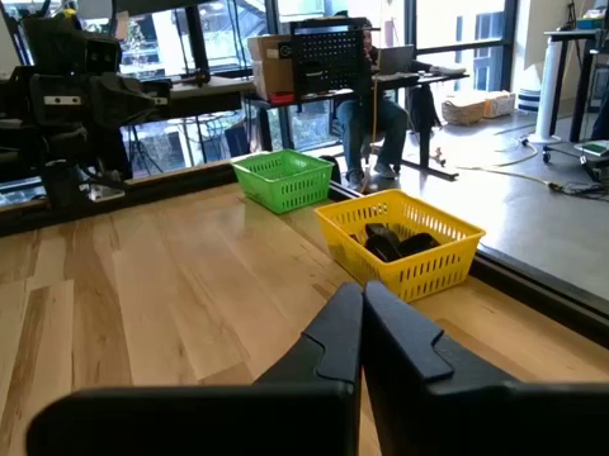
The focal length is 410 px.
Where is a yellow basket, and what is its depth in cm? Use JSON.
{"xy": [425, 272], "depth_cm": 37.1}
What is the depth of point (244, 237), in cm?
54.8
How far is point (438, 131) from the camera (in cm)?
451.3
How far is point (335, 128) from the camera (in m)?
3.220
